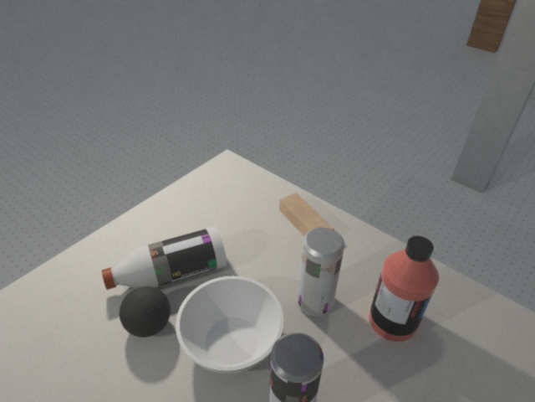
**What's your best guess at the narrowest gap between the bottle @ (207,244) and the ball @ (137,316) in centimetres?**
1.1

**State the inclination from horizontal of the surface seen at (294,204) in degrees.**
0

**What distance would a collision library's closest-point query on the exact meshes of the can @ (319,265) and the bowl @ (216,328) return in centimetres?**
3.9

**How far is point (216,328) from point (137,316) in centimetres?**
11.1

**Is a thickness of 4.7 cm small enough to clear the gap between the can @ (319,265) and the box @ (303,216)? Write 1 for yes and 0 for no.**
1

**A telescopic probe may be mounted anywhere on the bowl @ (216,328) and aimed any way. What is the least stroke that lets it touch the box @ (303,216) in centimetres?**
14.6

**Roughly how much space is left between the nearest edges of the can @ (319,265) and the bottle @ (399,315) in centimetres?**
5.2

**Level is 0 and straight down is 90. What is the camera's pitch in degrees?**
42

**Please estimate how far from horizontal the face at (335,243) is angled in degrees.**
0

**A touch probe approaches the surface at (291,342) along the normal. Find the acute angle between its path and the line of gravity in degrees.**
0

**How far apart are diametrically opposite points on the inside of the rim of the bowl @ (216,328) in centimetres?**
12.7

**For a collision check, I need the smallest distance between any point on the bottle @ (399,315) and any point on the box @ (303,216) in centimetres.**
13.2

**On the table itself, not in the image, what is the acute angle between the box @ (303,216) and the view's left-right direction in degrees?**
58

